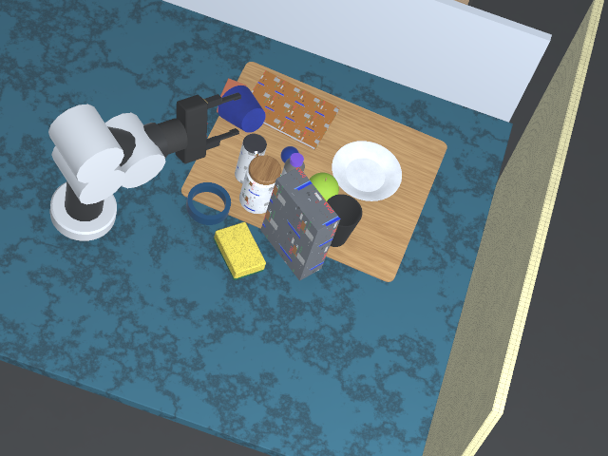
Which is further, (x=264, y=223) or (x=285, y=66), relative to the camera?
(x=285, y=66)

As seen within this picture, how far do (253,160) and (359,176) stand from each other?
304 millimetres

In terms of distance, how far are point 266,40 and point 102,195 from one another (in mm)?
706

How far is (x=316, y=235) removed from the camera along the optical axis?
3.256 metres

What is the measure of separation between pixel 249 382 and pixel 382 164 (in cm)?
65.0

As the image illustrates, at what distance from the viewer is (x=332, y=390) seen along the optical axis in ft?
10.823

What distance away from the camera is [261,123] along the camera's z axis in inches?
135.82

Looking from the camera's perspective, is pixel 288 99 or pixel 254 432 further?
pixel 288 99

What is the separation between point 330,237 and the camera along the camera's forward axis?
332.1 centimetres

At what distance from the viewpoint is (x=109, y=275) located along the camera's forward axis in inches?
131.72

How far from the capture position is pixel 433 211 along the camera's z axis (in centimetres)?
358.3

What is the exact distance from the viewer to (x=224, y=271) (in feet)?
11.160

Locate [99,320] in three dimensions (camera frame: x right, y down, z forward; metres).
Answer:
(-0.430, 0.194, 3.285)

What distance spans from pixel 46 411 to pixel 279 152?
108.2 cm

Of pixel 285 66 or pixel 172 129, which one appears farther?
pixel 285 66

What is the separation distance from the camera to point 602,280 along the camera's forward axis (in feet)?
15.442

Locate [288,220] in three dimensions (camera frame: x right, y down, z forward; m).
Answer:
(-0.033, -0.015, 3.333)
